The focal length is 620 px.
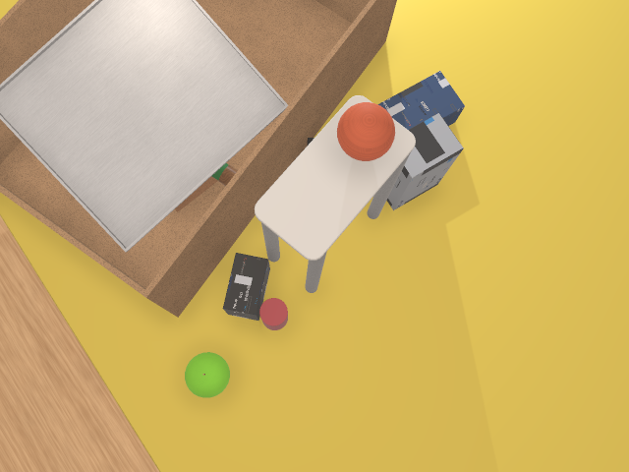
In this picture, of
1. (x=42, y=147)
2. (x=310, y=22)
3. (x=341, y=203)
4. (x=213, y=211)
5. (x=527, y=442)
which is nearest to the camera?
(x=341, y=203)

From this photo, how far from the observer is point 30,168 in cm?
102.5

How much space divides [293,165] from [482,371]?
0.479 meters

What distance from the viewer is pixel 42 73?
879 millimetres

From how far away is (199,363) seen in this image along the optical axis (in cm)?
90.7

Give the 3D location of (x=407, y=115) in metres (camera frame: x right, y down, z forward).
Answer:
(0.150, -0.195, 1.004)

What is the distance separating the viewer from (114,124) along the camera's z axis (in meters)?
0.890

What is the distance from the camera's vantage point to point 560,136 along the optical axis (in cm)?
107.5

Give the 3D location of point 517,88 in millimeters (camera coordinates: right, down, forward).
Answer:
(358, -259, 1094)

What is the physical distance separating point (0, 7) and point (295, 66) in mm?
533

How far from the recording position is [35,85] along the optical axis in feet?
2.885

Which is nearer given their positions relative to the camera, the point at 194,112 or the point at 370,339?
the point at 194,112

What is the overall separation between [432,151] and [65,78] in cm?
53.3

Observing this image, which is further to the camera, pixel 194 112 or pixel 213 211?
pixel 194 112

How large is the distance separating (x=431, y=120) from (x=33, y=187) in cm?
64.7

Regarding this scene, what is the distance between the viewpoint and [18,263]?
181.5 centimetres

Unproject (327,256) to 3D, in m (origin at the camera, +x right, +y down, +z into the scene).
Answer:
(0.022, 0.033, 1.010)

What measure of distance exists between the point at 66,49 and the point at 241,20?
33.7 centimetres

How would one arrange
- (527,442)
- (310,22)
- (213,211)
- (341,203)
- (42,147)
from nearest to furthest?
(341,203) < (213,211) < (42,147) < (527,442) < (310,22)

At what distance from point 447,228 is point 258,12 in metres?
0.509

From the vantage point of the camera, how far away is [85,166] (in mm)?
891

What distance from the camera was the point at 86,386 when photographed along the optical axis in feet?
5.707
